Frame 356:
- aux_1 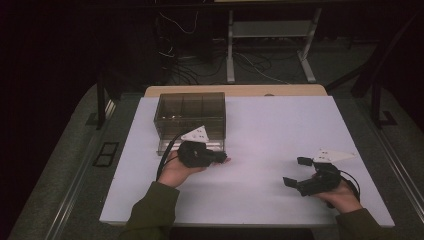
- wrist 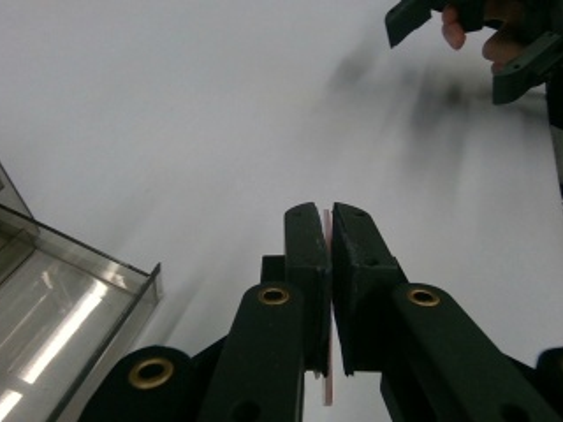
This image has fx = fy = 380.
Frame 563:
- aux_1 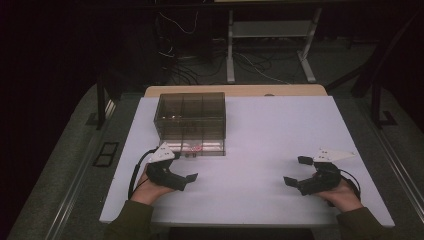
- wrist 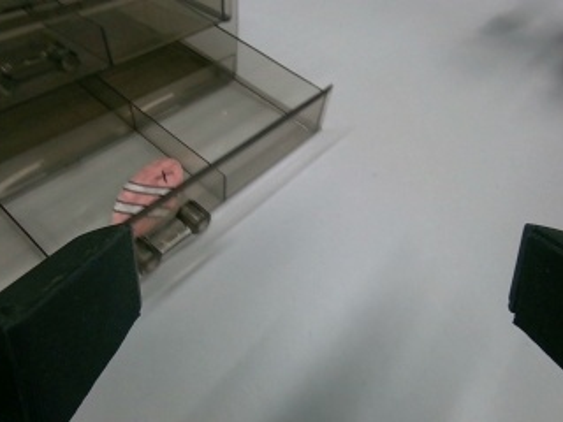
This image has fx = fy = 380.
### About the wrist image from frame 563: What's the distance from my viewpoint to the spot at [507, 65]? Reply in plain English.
11.9 in from the camera.

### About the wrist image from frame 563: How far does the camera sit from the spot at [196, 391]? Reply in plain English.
The spot at [196, 391] sits about 5.2 in away.

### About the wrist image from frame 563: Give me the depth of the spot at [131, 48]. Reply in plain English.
It's 7.1 in away.

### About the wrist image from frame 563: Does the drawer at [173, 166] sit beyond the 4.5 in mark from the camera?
yes

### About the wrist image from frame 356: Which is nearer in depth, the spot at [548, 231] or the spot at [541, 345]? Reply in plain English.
The spot at [541, 345] is the nearer one.

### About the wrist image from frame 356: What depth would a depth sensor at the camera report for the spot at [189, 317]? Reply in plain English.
7.2 in from the camera.

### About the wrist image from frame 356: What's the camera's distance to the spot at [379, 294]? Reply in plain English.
About 3.0 in.

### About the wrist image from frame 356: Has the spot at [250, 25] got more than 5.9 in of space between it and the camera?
yes

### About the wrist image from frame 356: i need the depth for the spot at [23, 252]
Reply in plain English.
It's 7.4 in away.

